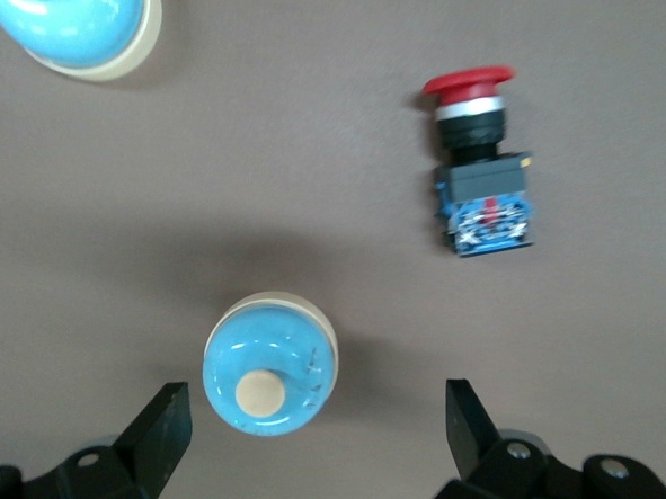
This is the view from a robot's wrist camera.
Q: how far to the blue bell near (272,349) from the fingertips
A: 30 millimeters
